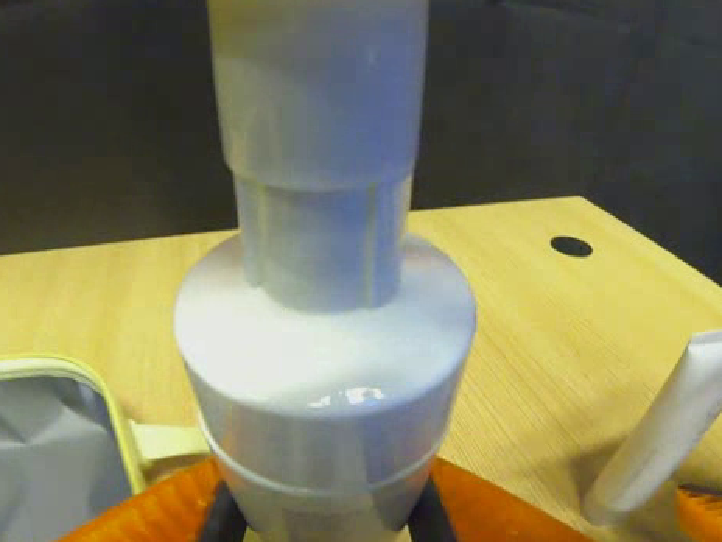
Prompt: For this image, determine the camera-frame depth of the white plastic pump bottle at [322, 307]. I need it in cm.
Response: It's 7.7 cm away.

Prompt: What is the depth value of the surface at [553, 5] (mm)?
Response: 498 mm from the camera.

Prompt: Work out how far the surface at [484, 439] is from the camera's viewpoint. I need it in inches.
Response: It's 14.0 in away.

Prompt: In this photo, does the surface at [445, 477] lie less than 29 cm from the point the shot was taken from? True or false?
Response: true

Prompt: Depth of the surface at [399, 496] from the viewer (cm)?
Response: Around 10.1 cm.

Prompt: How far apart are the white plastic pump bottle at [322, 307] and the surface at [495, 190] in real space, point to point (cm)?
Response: They're about 64.6 cm apart.

